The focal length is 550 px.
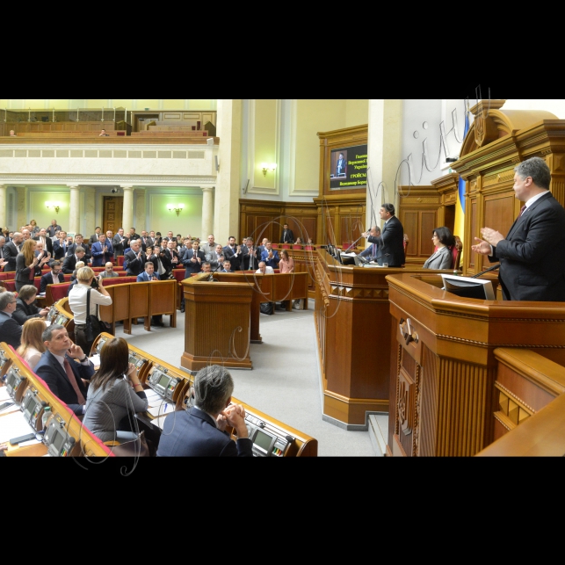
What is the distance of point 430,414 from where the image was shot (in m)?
2.22

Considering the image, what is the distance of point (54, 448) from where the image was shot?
97.8 inches

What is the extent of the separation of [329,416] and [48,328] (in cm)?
225

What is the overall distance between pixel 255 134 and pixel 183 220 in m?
4.41

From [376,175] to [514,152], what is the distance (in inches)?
286

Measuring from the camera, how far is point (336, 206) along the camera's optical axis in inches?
628

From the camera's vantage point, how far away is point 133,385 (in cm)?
335

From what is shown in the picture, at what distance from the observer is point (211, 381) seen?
2257 mm

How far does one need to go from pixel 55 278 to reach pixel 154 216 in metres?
12.4

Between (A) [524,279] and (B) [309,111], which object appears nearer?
(A) [524,279]

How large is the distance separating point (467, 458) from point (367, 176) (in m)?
12.2

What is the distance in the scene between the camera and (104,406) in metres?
2.99

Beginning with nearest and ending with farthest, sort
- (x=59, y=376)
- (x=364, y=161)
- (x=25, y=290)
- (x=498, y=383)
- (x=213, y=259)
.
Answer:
(x=498, y=383) < (x=59, y=376) < (x=25, y=290) < (x=213, y=259) < (x=364, y=161)

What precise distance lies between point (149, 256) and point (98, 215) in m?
12.1

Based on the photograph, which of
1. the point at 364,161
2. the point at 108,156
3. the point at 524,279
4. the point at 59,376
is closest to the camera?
the point at 524,279

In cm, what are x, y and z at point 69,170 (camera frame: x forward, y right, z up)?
(1809, -700, 367)

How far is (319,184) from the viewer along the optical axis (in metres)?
17.1

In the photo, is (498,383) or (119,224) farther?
(119,224)

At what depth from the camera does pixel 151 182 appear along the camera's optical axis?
17.8 meters

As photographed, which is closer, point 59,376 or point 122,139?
point 59,376

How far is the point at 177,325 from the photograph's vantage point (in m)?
9.11

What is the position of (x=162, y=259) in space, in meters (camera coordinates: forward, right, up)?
(10.65, -2.33, 0.44)

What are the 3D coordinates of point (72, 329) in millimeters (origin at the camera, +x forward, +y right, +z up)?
(5753, -2194, -496)
